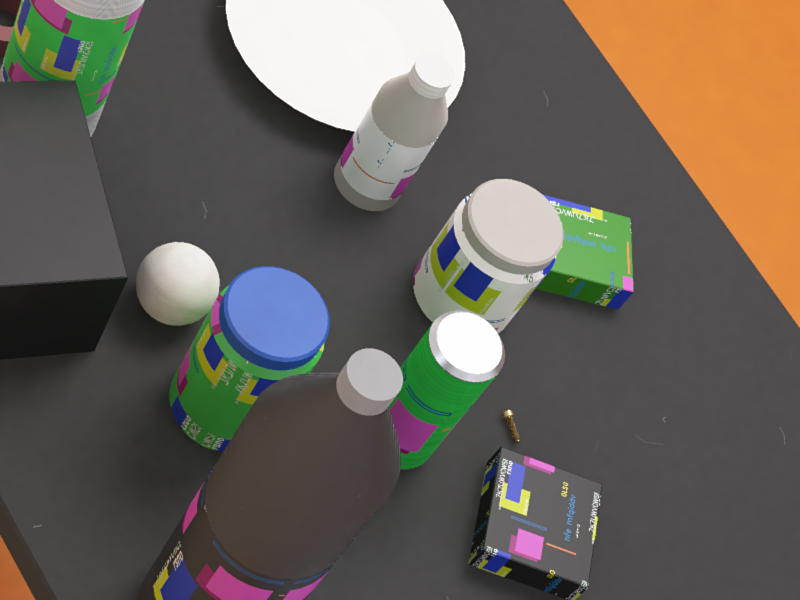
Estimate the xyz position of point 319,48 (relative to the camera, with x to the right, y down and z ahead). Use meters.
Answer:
(-0.063, -0.198, 1.448)

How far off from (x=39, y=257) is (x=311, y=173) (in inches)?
11.62

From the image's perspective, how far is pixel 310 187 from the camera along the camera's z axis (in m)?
1.38

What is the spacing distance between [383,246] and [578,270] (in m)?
0.15

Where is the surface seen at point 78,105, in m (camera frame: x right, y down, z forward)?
(-0.213, -0.129, 1.217)

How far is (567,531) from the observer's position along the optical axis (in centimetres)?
126.6

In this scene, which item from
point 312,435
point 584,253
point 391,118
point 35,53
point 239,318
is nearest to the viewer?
point 312,435

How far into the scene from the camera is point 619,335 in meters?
1.41

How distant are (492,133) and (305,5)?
18.1 centimetres

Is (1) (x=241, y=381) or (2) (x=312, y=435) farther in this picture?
(1) (x=241, y=381)

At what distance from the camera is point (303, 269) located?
1.33 m

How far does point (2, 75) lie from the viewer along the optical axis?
127.9 cm

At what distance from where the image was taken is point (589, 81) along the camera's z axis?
154.5 centimetres

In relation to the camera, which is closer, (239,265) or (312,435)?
(312,435)

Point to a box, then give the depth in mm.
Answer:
(592, 256), 1405 mm

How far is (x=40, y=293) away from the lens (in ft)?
3.76

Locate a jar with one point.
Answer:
(247,351)

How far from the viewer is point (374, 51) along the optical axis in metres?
1.47

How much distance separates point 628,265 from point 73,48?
0.46 metres
